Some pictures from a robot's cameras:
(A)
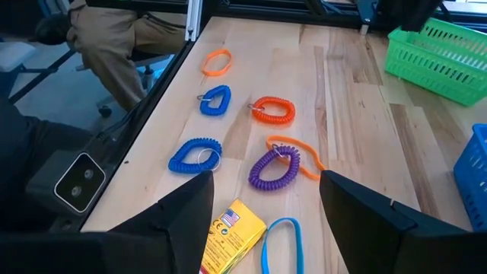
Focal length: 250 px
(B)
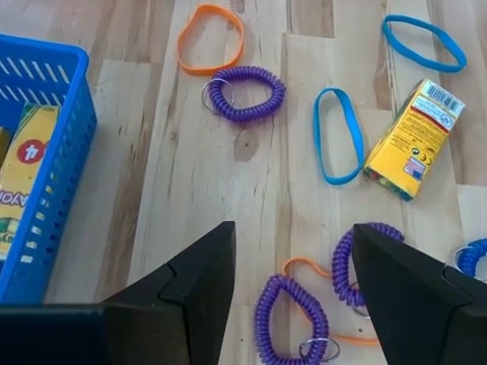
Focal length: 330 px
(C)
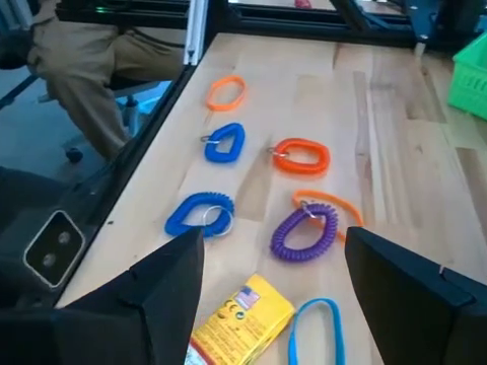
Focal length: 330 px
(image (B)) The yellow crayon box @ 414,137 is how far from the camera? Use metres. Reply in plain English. About 0.225 m.
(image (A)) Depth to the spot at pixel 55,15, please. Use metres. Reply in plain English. Around 1.013 m.
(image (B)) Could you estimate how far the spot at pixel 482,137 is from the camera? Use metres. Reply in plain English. Somewhere near 0.243 m.
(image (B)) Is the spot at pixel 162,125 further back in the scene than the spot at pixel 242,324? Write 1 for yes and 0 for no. 1
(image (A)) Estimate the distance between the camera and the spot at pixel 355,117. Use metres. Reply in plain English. I'd say 0.324 m.
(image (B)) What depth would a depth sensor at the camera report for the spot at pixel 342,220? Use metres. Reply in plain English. About 0.217 m.
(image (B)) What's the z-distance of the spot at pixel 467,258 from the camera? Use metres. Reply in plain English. Roughly 0.204 m.
